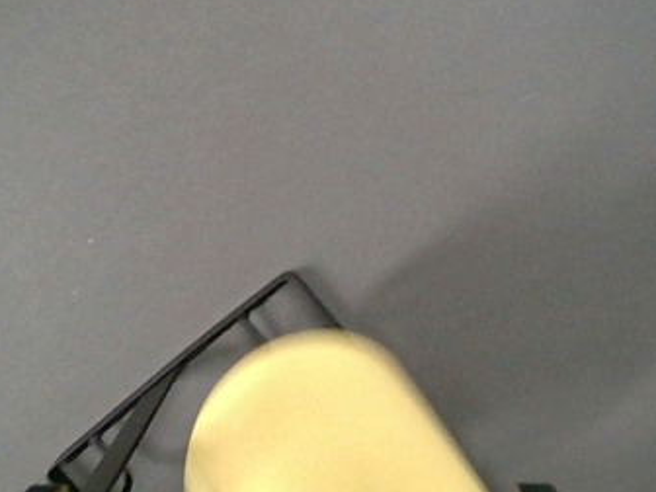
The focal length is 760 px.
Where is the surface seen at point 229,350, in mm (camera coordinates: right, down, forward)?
(-40, 42, 304)

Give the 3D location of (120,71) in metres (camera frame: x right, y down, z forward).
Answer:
(-0.079, -0.067, 0.288)

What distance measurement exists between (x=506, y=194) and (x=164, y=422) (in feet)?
0.543

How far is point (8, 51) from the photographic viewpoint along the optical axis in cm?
28.6

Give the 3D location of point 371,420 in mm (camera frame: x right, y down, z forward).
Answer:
(11, 46, 198)

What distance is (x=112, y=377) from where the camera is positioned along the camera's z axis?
30.6 cm

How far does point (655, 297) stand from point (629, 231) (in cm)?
3.0

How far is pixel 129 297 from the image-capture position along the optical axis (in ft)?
0.988

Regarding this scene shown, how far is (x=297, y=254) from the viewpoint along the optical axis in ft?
0.982

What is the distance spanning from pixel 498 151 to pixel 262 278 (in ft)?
0.344

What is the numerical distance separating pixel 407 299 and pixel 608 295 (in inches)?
3.19

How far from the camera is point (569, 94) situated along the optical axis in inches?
11.45

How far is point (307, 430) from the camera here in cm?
19.8

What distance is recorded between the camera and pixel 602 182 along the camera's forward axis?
0.296m

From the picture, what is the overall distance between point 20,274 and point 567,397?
0.226m

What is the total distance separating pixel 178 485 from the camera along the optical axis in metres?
0.313

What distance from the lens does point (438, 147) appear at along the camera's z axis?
0.293 meters

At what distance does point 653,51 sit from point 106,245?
0.225 meters
